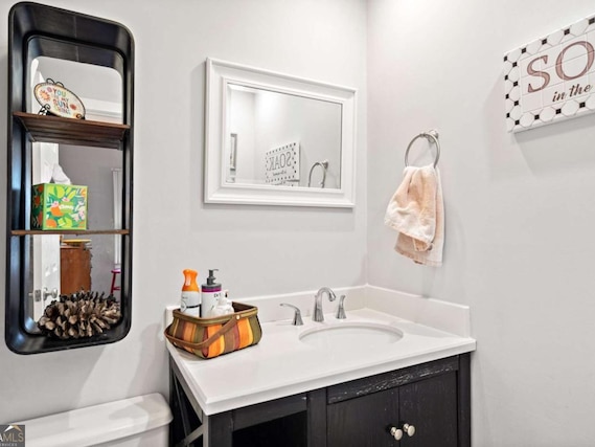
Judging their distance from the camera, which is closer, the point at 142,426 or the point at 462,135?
the point at 142,426

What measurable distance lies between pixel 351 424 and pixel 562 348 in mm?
659

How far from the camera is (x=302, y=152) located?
5.46ft

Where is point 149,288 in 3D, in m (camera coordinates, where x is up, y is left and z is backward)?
(-0.24, 0.55, -1.36)

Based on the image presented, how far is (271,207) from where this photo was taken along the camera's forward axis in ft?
5.26

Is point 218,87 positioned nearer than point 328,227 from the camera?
Yes

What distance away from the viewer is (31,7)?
42.3 inches

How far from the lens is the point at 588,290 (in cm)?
103

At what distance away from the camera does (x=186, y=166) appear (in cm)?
143

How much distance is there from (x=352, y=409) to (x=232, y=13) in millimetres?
1555

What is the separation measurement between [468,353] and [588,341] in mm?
396

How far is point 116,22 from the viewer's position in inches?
47.2

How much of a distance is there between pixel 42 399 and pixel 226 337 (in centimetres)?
65

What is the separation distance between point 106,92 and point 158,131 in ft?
0.70

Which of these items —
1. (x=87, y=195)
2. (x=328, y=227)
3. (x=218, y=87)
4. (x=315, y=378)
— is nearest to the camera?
(x=315, y=378)

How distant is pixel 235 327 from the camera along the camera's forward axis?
3.93 ft

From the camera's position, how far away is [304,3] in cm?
169

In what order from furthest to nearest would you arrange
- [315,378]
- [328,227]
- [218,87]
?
[328,227], [218,87], [315,378]

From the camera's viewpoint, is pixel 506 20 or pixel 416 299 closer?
pixel 506 20

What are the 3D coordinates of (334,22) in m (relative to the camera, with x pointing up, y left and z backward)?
(0.96, -0.17, -1.76)

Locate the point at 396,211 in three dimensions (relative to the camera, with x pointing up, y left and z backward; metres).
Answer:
(0.05, -0.39, -1.46)

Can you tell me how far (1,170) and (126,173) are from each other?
367mm

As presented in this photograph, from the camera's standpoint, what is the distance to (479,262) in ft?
4.34
